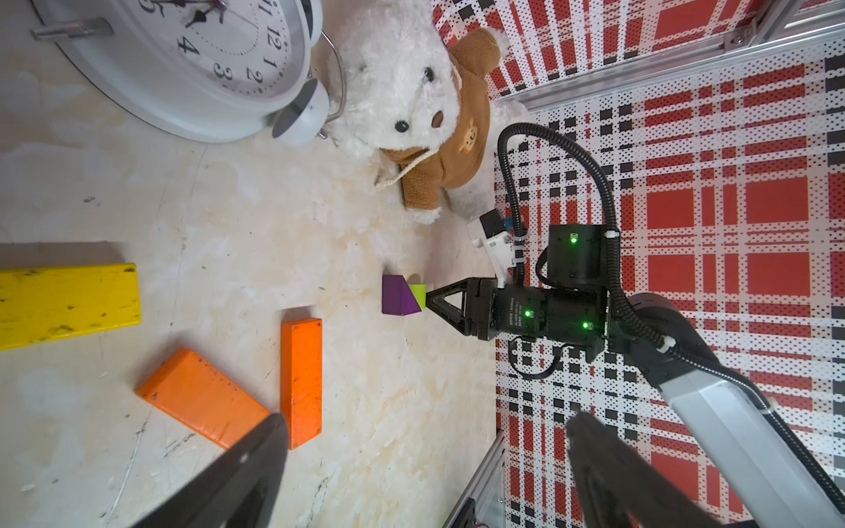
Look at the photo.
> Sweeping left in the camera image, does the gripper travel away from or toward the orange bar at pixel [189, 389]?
toward
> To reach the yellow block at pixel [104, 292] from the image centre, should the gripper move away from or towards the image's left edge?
towards
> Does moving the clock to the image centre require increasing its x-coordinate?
yes
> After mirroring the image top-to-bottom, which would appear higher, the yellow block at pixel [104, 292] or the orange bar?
the orange bar
